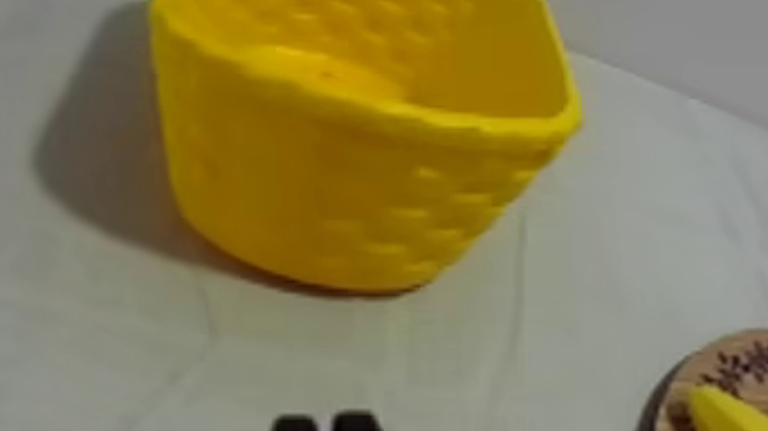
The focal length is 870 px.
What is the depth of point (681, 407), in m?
0.398
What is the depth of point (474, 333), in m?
0.419
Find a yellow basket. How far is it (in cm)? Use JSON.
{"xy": [344, 196], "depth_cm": 34.7}
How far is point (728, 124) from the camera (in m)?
0.702
